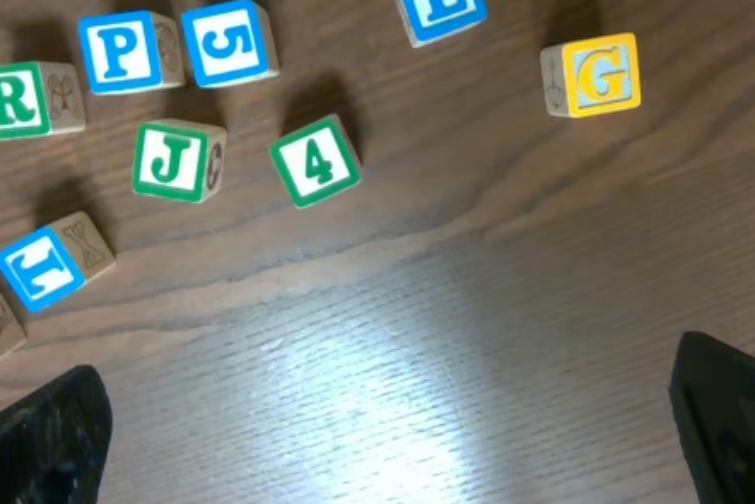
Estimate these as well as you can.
Input: Rotate the picture 90 degrees anticlockwise: which edge, bottom or top, is the green-faced cube at pixel (181, 146) now closer to?
Output: bottom
Input: To guide a person at the camera from the green-faced cube at pixel (181, 146) to the wooden block at pixel (588, 67), do I say go right or left?
Output: right
